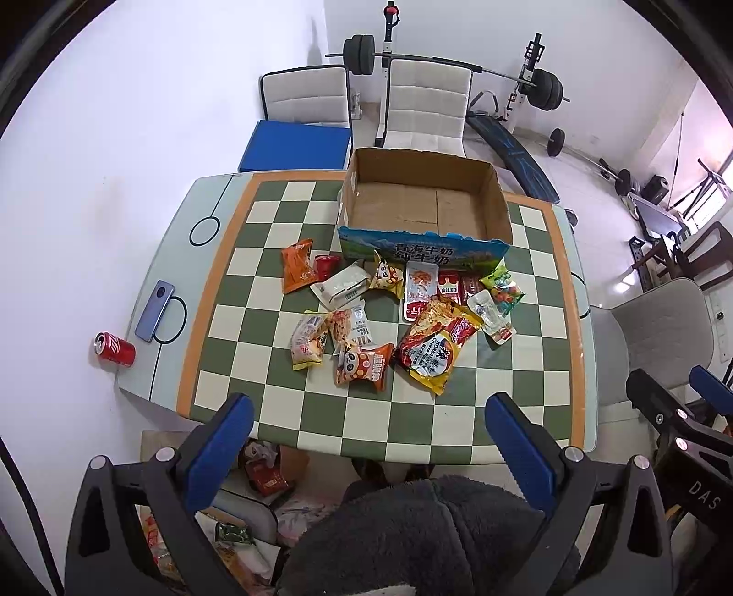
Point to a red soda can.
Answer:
(115, 350)

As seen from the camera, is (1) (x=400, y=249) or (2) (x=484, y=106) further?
(2) (x=484, y=106)

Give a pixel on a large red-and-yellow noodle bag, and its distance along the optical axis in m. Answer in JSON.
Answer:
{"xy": [433, 351], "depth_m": 0.503}

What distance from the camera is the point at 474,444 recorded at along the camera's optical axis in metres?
0.472

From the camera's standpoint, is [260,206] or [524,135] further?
[524,135]

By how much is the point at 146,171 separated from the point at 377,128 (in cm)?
202.9

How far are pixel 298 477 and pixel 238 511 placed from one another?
39.1 centimetres

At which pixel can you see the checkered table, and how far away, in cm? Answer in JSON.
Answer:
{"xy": [412, 427], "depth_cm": 48.9}

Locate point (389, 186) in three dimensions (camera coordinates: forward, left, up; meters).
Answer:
(0.692, -0.059, 0.327)

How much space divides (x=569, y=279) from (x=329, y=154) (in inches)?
41.21

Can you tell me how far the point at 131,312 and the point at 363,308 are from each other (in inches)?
25.42

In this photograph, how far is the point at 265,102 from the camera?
1.024 meters

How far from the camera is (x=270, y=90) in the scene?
37.67 inches

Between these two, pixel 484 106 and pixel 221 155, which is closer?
pixel 221 155

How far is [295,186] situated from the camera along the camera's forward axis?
702 mm

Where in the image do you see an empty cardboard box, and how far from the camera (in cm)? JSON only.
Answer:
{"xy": [426, 206], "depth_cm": 66.9}

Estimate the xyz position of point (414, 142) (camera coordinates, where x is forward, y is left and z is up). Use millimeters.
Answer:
(1281, -250, 884)

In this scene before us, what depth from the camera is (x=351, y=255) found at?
59.2 centimetres

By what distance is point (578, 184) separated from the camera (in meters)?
1.883

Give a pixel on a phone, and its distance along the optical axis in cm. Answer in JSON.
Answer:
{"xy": [155, 311], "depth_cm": 57.1}

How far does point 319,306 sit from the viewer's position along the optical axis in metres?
0.575

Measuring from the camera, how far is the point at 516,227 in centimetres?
65.7

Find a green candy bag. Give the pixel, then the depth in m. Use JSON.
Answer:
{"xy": [504, 287], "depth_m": 0.567}
